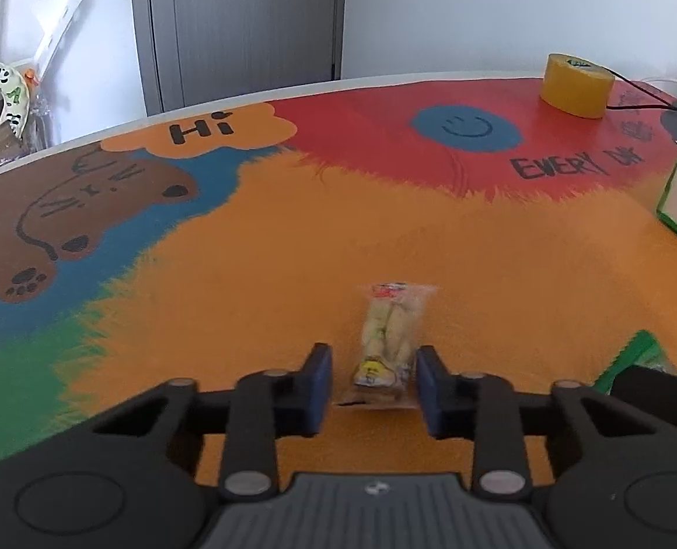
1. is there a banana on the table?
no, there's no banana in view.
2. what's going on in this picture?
a black gripper is reaching toward a small clear packet on a brightly painted table, with a yellow roll of tape near the back.
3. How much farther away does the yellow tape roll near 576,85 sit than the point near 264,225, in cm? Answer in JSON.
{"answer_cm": 12.9}
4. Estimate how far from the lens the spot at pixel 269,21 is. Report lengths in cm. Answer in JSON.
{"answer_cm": 154.7}
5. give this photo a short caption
gripper over a snack on a painted table
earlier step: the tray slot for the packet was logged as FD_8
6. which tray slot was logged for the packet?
the slot logged for the packet was FD_8.
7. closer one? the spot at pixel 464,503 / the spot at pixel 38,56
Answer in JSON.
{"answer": "spot at pixel 464,503"}
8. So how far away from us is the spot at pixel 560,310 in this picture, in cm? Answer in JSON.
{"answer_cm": 19.4}
